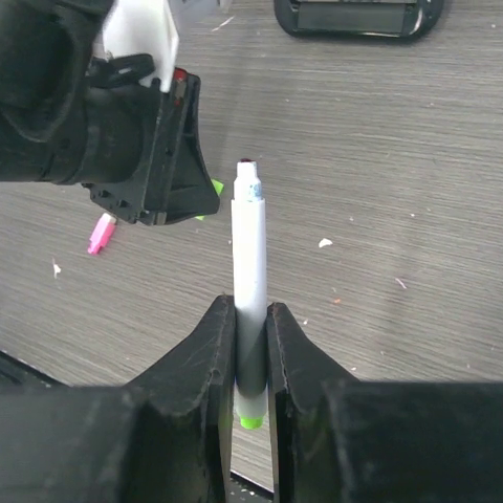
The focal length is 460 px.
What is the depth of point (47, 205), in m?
0.48
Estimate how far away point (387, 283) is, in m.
0.33
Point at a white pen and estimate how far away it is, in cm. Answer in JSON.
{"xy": [248, 204], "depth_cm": 11.9}
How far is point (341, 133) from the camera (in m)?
0.36
